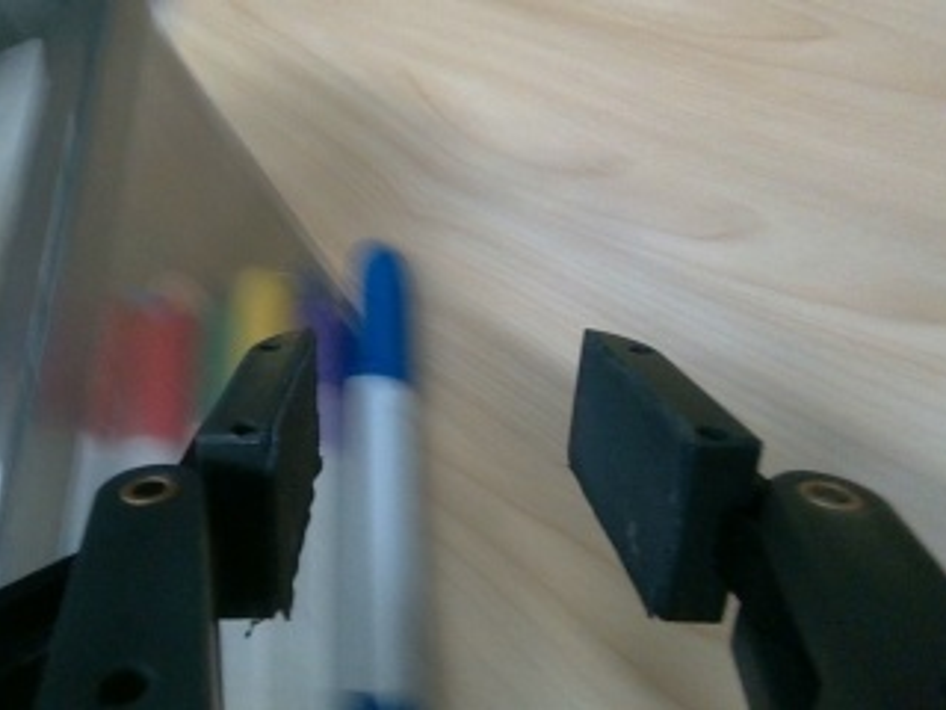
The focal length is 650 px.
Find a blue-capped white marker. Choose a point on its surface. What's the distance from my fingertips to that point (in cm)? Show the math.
Where the fingertips would meet: at (434, 392), depth: about 11.2 cm
Blue-capped white marker: at (382, 596), depth: about 16.3 cm
Ahead = object depth - fingertip depth = 16.3 - 11.2 = 5.1 cm
Right of the fingertips: about -0.9 cm
Down from the fingertips: about 5.5 cm
Distance = sqrt(ahead^2 + right^2 + down^2) = sqrt(5.1^2 + (-0.9)^2 + 5.5^2) = 7.6 cm
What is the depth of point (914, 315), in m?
0.15
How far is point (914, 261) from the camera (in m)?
0.15
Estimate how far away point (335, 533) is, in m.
0.17
